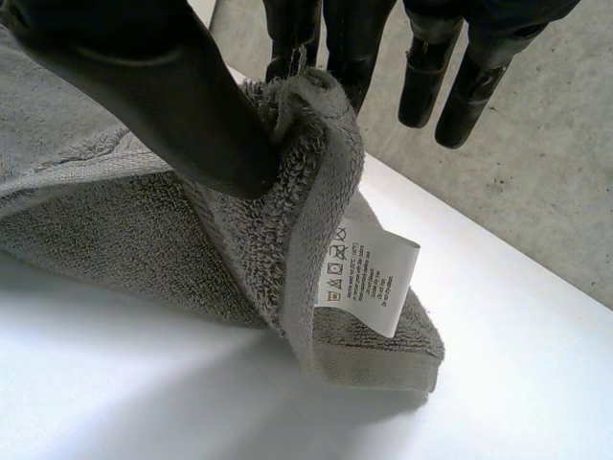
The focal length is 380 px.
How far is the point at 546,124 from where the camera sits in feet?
1.830

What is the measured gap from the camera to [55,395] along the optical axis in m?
0.171

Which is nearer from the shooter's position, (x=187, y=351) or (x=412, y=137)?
(x=187, y=351)

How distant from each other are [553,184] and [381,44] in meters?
0.380

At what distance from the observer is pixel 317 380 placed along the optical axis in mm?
233

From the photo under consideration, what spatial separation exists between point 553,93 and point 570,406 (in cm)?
43.4

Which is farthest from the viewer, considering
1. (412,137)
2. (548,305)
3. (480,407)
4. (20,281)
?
(412,137)

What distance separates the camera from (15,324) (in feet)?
0.618

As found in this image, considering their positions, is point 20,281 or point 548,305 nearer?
point 20,281

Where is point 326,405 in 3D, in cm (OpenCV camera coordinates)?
(1.4, 10.6, 22.3)

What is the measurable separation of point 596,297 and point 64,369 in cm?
65.8

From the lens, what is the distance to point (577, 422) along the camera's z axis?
0.322 meters

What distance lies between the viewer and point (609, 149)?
20.37 inches

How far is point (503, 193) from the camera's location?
1.987 ft

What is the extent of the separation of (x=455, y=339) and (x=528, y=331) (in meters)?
0.124

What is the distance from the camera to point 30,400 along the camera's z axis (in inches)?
6.57

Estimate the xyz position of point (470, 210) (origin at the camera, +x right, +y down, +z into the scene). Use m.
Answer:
(0.284, -0.028, 0.638)

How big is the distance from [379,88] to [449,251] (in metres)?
0.371

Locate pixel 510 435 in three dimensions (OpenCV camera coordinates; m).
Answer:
(0.158, 0.159, 0.284)

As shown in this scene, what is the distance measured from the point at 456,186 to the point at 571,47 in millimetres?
248

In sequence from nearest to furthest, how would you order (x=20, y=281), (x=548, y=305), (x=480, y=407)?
(x=20, y=281), (x=480, y=407), (x=548, y=305)

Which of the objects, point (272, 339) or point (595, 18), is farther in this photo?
point (595, 18)

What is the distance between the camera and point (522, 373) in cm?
34.3
